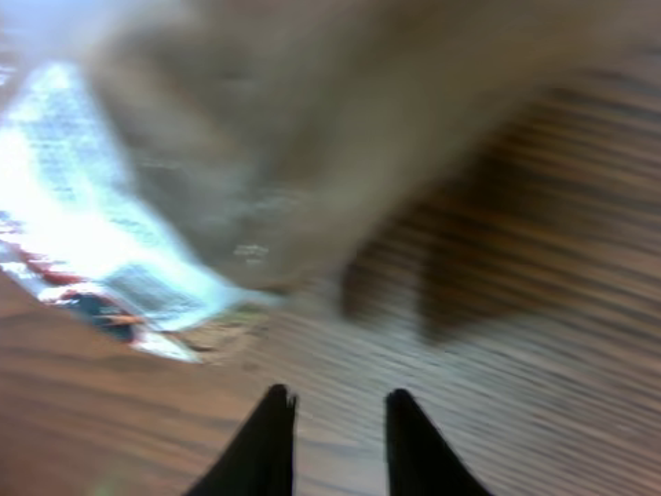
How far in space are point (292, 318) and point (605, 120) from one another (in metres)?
0.083

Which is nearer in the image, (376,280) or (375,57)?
(375,57)

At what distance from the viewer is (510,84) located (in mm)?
77

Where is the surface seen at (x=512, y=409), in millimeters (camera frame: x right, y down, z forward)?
(45, 39, 107)

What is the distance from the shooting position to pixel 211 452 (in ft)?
0.519

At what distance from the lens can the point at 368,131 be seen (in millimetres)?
85

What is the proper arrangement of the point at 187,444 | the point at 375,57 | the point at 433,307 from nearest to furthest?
the point at 375,57 → the point at 433,307 → the point at 187,444

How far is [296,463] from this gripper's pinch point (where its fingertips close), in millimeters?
63

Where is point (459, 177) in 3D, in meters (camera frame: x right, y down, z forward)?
(0.026, -0.014, 0.088)

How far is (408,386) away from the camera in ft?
0.377

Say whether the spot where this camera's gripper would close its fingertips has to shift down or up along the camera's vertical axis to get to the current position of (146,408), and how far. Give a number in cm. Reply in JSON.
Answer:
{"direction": "down", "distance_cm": 2.2}

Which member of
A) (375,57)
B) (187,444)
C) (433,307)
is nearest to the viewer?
(375,57)

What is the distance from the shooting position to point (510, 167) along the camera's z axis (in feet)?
0.273

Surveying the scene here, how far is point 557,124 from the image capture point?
77 millimetres

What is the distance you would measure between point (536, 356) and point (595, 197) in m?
0.038

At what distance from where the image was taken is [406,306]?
10.5 centimetres

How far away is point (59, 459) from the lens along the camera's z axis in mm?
200

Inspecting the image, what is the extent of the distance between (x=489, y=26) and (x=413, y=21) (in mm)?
13

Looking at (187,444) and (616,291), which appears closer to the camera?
(616,291)

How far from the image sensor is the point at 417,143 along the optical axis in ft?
0.287

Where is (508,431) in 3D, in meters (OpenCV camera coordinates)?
(0.045, 0.046, 0.110)

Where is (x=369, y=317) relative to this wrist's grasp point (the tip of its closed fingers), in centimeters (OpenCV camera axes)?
(0.5, -1.7, 1.5)

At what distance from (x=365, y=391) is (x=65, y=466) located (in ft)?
0.525

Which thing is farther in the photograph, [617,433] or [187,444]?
[187,444]

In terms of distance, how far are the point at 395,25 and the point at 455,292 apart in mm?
56

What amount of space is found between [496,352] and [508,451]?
0.103ft

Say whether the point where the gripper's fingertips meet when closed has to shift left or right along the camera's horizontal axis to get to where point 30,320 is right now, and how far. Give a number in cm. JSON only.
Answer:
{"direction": "left", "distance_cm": 11.0}
